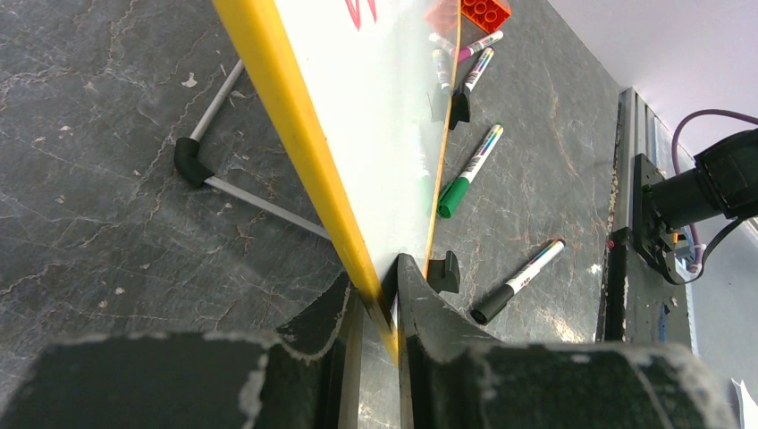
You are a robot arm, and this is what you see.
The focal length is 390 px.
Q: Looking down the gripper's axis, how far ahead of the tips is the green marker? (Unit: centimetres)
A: 11.4 cm
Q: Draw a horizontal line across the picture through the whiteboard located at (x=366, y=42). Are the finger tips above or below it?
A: below
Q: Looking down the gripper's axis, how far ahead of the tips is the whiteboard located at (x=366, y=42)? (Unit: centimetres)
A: 0.6 cm
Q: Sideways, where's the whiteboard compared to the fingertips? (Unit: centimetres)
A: left by 0.2 cm
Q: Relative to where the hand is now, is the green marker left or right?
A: right
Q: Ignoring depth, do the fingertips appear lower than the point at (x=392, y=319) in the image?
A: no
